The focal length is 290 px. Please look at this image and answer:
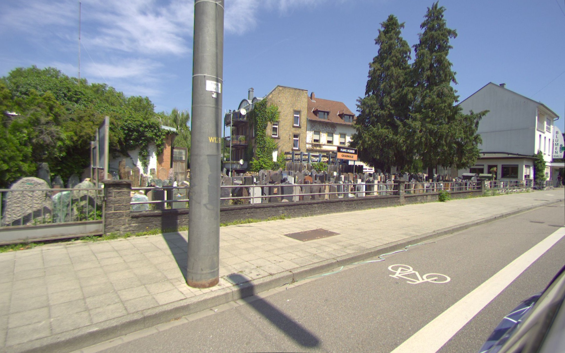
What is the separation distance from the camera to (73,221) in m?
5.07

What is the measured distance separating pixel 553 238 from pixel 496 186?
1890cm

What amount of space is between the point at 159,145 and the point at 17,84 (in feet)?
21.4

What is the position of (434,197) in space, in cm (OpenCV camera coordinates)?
(754, 113, 1418)

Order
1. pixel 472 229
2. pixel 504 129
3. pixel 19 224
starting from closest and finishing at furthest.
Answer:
1. pixel 19 224
2. pixel 472 229
3. pixel 504 129

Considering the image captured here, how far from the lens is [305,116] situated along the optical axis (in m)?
40.3

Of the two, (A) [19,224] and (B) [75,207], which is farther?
(B) [75,207]

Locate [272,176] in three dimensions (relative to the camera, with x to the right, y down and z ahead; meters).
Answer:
(-0.30, 0.17, 15.43)

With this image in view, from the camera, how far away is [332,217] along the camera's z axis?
28.3 ft

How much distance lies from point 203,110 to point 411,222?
23.5 ft

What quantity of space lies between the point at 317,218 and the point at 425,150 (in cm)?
2006

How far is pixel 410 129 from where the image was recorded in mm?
24474

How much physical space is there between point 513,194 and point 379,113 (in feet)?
39.9

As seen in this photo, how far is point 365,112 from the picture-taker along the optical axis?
28.9 m

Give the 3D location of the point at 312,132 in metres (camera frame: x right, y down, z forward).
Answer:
(4.69, -5.41, 40.78)

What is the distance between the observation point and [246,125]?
42237mm

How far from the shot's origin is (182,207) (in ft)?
25.5

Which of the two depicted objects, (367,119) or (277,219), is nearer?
(277,219)

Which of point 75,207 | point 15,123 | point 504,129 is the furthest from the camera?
point 504,129

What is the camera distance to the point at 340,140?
43.2 metres

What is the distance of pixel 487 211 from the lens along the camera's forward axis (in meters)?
11.4

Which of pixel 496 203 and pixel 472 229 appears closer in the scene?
pixel 472 229

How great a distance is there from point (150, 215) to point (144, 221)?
0.15 meters
